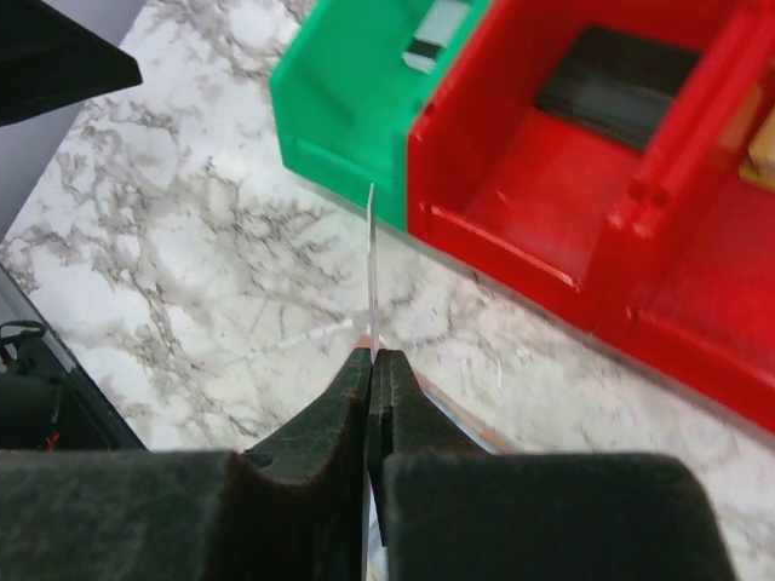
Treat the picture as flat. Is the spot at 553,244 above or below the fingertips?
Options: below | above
above
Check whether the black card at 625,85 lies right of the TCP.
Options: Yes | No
Yes
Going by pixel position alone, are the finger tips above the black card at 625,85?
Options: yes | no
no
